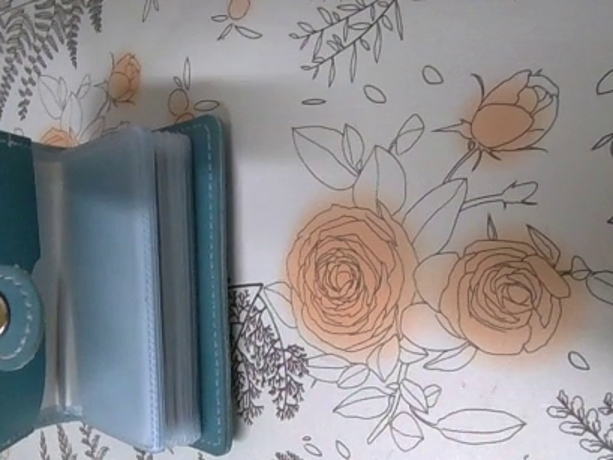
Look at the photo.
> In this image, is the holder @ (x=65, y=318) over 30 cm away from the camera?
Nope.
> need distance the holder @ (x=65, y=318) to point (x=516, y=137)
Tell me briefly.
Best guess: 14.8 cm.
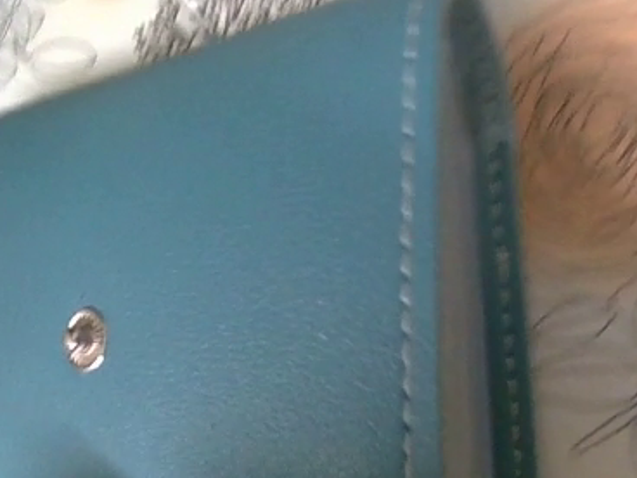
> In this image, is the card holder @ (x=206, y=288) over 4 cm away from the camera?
Yep.
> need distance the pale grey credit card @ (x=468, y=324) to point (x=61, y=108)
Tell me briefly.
Best guess: 6.9 cm.
